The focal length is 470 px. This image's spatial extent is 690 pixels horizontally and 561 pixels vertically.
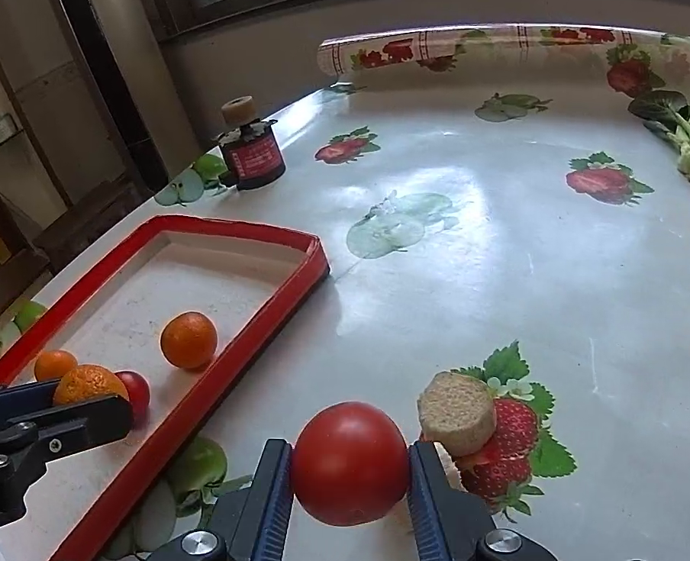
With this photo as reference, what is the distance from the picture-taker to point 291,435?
0.762ft

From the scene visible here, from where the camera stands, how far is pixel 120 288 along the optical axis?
0.40 metres

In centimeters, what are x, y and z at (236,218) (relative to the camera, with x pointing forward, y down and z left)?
(43.9, -6.0, 10.3)

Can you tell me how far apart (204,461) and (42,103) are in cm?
217.6

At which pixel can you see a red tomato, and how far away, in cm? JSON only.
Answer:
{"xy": [350, 464], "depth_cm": 10.5}

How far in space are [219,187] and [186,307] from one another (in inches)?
8.14

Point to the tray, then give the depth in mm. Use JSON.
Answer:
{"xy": [251, 334], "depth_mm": 265}

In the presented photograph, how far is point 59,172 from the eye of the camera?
1.84 m

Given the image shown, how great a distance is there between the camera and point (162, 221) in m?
0.42

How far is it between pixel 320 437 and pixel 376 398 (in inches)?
5.10

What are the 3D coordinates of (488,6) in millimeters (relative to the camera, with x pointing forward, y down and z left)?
(1155, -807, -407)

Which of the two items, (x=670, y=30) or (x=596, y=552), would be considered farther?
(x=670, y=30)

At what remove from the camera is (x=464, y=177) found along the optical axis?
391mm

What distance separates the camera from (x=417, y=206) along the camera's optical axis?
14.65 inches

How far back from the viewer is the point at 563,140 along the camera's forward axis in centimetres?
40.9

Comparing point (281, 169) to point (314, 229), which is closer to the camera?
point (314, 229)

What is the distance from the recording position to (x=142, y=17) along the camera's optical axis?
1666 mm

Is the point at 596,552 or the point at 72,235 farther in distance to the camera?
the point at 72,235

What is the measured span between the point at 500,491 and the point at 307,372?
0.13 meters
